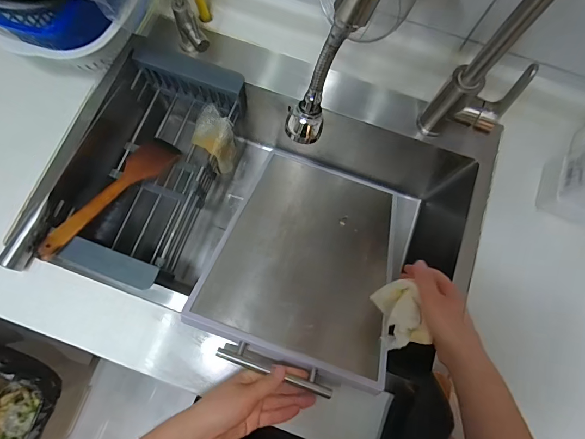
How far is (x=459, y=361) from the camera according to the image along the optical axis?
14.90 inches

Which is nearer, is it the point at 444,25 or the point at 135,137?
the point at 444,25

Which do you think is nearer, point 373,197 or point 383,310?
point 383,310

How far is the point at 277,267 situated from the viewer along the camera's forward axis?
54.3 centimetres

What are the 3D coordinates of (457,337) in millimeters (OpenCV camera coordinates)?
(173, 125, 385)

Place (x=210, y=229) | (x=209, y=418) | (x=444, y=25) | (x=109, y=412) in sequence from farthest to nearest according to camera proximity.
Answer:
1. (x=109, y=412)
2. (x=210, y=229)
3. (x=444, y=25)
4. (x=209, y=418)

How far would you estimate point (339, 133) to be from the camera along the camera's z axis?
723 mm

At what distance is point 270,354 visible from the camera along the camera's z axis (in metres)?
0.473

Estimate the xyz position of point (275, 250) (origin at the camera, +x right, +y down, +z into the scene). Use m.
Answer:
(-0.028, 0.050, 0.560)

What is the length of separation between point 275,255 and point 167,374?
0.727 ft

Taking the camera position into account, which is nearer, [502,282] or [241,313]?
[241,313]

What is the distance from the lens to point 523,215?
1.904 ft

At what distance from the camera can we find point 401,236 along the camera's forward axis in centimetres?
71.0

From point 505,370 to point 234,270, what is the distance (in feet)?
1.512

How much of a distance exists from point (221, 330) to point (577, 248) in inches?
20.71

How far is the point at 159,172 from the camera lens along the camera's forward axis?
0.613 m

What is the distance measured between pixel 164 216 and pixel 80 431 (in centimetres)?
94.1

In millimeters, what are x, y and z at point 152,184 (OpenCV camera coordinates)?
(-243, -60, 604)

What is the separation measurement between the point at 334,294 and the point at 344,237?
0.370 ft

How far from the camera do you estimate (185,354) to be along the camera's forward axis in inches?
18.58

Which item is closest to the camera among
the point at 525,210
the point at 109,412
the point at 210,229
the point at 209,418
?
the point at 209,418

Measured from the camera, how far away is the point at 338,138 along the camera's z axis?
0.729 meters

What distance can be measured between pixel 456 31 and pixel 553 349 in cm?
49.5
